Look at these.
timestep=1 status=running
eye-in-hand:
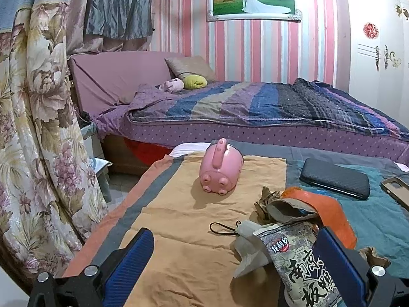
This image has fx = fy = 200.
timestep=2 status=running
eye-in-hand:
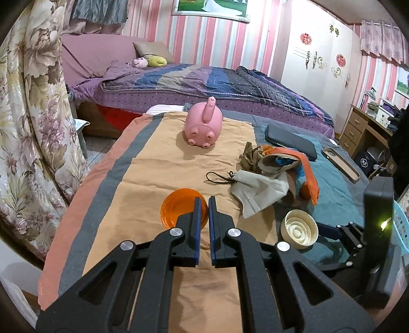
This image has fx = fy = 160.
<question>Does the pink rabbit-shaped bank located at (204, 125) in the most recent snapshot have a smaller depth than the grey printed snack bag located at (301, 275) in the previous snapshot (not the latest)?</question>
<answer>No.</answer>
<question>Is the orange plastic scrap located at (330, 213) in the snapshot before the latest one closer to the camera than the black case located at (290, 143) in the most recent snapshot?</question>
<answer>Yes.</answer>
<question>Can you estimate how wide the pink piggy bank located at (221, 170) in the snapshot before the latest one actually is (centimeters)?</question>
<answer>7.0 cm.</answer>
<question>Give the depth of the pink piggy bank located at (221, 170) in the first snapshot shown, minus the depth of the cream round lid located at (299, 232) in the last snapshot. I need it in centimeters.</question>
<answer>15.5 cm.</answer>
